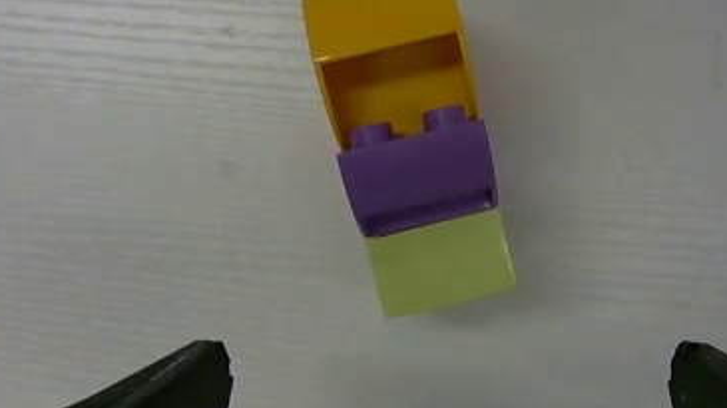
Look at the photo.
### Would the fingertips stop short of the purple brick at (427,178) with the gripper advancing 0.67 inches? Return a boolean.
true

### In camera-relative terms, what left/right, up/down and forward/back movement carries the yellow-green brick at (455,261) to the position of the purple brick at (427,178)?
left by 0.2 inches, up by 0.7 inches and back by 0.5 inches

